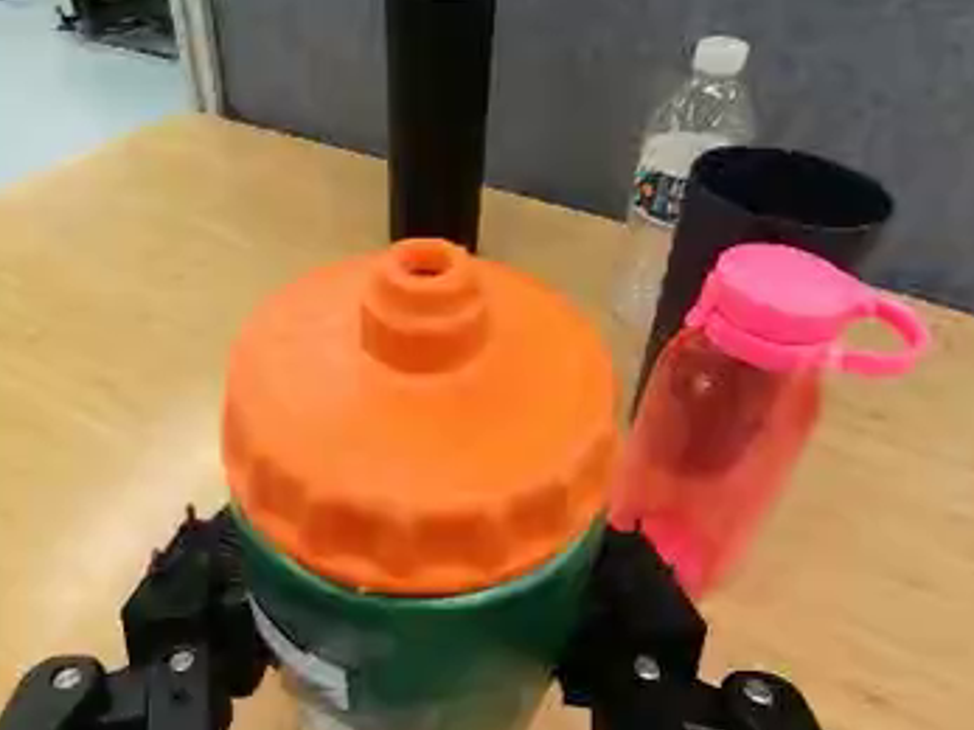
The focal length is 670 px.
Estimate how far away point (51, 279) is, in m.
0.52
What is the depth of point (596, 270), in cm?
55.5
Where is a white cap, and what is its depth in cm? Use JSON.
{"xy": [719, 57], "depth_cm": 37.8}
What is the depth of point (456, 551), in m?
0.09
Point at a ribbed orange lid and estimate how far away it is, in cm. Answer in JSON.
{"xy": [422, 400], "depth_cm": 9.7}
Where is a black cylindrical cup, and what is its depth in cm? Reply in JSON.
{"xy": [784, 195], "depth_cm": 34.0}
